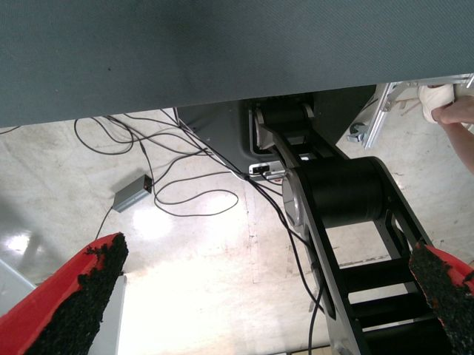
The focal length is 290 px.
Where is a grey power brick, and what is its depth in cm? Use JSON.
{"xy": [134, 194], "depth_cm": 107.6}
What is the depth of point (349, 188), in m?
0.473
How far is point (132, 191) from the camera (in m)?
1.082
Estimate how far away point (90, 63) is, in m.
0.157
